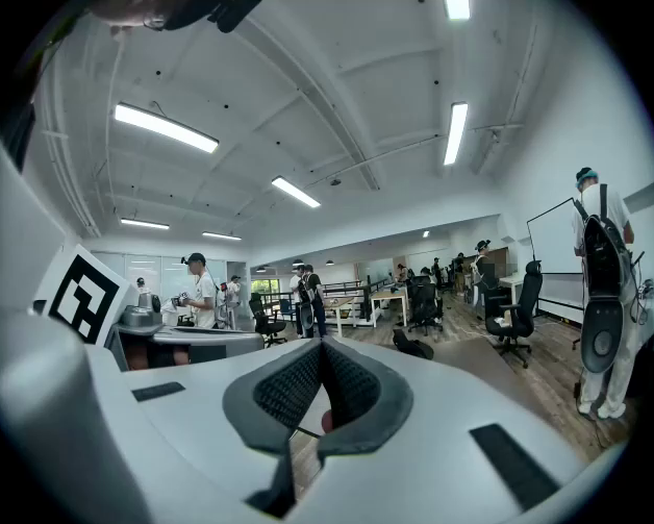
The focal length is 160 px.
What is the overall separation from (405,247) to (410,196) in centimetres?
268.4

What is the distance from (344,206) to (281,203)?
1.78 meters

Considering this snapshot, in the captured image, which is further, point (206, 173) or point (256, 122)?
point (206, 173)

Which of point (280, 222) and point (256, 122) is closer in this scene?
point (256, 122)

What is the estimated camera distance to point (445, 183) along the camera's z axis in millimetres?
2815

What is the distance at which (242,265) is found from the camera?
5477 mm

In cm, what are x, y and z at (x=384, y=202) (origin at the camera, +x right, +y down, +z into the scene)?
(140.7, -143.8, 352.9)

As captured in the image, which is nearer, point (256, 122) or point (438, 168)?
point (256, 122)

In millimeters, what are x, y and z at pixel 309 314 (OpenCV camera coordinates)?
(-310, 946, 2746)

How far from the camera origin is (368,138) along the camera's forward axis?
2.08m

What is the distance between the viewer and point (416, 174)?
3.09 metres

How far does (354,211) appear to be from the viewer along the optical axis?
389.4cm

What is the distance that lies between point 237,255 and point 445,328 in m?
6.34

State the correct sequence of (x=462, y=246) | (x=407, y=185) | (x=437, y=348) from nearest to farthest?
(x=437, y=348), (x=407, y=185), (x=462, y=246)

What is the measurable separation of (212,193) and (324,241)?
3.16 m

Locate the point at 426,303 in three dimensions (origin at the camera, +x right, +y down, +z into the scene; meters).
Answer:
(1.807, 0.763, 2.529)

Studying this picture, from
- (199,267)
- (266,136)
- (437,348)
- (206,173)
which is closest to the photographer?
(437,348)

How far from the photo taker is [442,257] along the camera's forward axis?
4.91 meters

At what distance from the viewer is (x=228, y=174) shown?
2.68 meters

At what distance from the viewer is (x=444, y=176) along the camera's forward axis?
9.188 feet

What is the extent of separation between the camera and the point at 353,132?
192.1cm

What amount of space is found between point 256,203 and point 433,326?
5285mm

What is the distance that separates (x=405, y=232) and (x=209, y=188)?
15.396 ft
